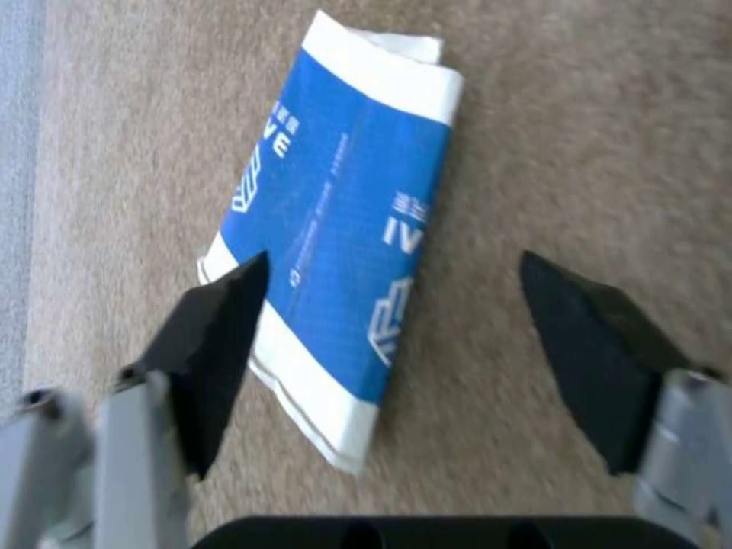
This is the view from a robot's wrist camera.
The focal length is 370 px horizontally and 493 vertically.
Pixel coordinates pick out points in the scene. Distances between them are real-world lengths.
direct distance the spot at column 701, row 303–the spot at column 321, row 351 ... 11.6 centimeters
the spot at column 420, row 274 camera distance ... 14.0 centimeters
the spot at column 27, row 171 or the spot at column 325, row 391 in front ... The spot at column 325, row 391
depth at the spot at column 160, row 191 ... 29.4 centimeters
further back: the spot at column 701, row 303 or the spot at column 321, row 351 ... The spot at column 321, row 351
